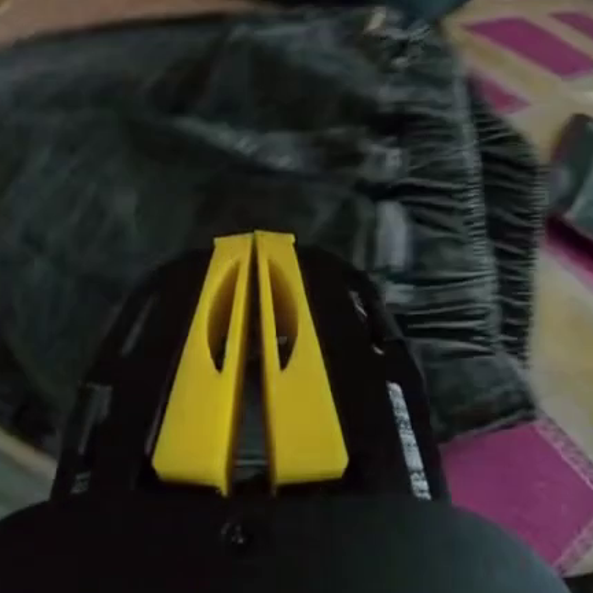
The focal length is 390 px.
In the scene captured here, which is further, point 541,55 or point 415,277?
point 541,55

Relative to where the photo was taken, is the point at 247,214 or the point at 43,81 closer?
the point at 247,214

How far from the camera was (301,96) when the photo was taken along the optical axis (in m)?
0.389

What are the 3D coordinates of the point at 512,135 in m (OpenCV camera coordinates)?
(0.215, -0.148, 0.329)

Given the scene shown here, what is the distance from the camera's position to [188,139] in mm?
340

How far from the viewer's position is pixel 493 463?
241mm

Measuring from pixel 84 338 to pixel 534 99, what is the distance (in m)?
0.606

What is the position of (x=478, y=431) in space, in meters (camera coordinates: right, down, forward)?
(0.110, 0.083, 0.219)

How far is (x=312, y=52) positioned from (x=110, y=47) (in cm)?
33.8

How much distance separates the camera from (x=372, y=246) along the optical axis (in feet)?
0.904

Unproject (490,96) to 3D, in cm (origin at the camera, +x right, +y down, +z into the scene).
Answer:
(26.7, -25.4, 44.4)

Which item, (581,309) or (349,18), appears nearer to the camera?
(581,309)

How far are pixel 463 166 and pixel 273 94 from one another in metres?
0.224

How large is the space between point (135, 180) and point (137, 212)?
0.037 meters

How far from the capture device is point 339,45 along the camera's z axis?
438 mm

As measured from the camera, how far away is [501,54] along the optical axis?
507 millimetres

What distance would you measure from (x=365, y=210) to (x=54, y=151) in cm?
32.5

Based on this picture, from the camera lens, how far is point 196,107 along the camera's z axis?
1.342 ft

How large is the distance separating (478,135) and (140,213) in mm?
325

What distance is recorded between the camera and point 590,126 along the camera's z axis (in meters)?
0.395

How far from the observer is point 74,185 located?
32.6cm
